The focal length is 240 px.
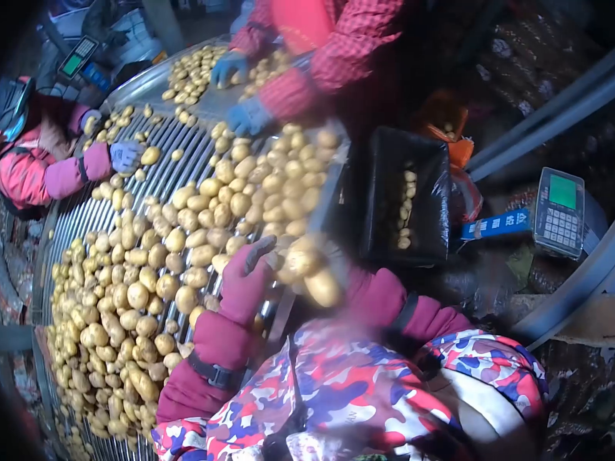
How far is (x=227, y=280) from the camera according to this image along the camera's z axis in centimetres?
33.1

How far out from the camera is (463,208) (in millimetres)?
848

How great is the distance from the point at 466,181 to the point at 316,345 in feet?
3.006

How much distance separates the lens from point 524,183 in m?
1.165

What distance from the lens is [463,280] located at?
49.75 inches

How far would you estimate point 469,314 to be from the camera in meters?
1.212

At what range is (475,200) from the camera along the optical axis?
82.6 cm

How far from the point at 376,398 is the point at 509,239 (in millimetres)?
1588

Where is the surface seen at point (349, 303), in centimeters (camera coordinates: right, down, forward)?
(6.8, 12.2, 37.4)

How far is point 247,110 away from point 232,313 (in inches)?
17.50

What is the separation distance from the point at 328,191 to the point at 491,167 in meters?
0.828

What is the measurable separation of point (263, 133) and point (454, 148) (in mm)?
759

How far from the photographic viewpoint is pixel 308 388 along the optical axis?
171 mm

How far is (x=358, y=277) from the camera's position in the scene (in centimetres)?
37.8

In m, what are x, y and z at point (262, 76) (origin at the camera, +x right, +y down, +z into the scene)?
(-0.150, -0.480, 0.617)

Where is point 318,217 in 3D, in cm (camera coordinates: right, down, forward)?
(2.2, -2.6, 48.4)

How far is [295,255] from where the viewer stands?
344 millimetres
